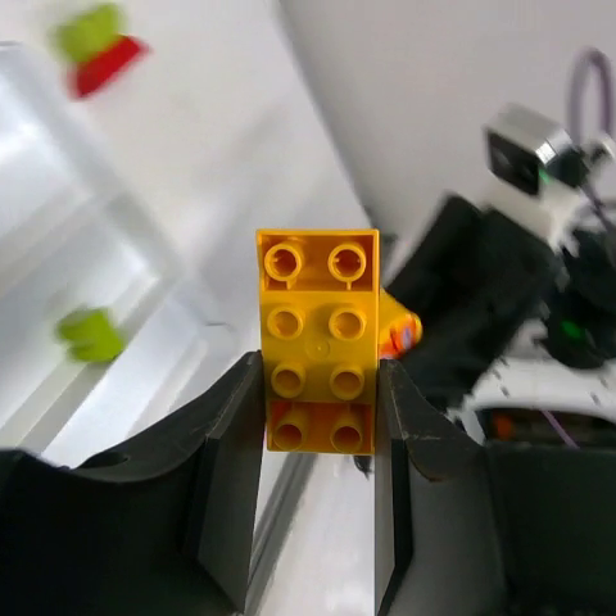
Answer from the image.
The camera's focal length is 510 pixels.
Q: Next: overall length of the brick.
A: 61 mm
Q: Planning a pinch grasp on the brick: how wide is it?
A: 31 mm
